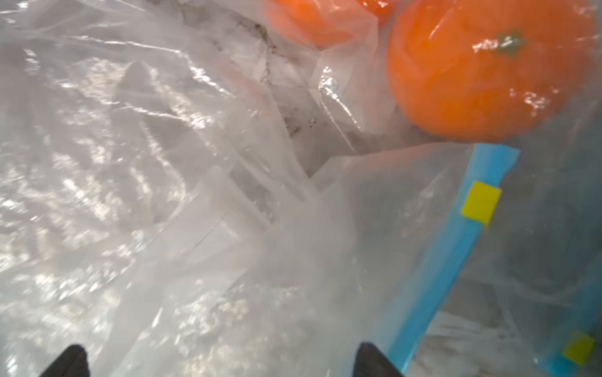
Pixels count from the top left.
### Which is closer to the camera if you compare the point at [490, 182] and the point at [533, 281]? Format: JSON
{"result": "point at [490, 182]"}

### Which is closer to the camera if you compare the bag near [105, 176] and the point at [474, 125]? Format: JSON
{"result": "point at [474, 125]"}

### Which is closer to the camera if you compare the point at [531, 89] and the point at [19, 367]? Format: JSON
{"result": "point at [531, 89]"}

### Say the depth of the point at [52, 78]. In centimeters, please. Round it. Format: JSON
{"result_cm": 23}

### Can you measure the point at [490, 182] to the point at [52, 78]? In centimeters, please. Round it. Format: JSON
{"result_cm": 27}

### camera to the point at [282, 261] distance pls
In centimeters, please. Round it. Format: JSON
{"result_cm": 22}

